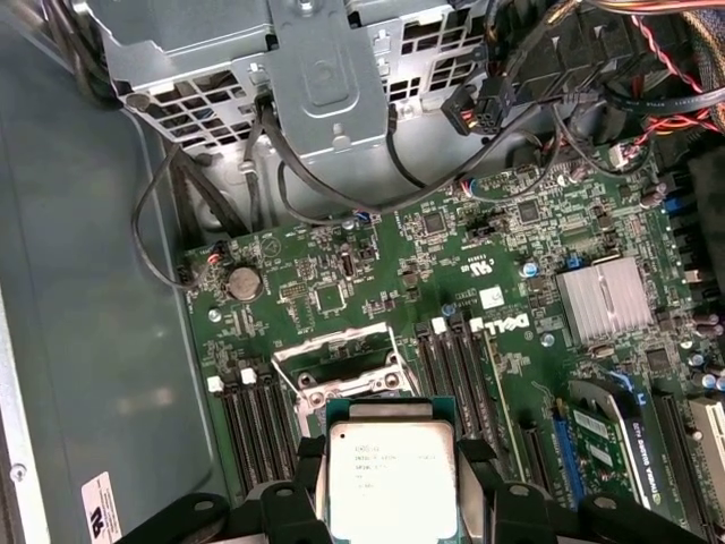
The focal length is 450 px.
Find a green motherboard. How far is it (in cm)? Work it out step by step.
Location: (454, 295)
Edge pixels: (197, 349), (716, 349)
Size in pixels = 716 − 197 = 519 px
Actual size ≈ 31.9 cm
Depth = focal length × actual size ÷ size in pixels = 450 × 31.9 ÷ 519 = 27.7 cm
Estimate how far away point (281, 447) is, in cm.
27.4
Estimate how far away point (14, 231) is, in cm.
15.8
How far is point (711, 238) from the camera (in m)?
0.257
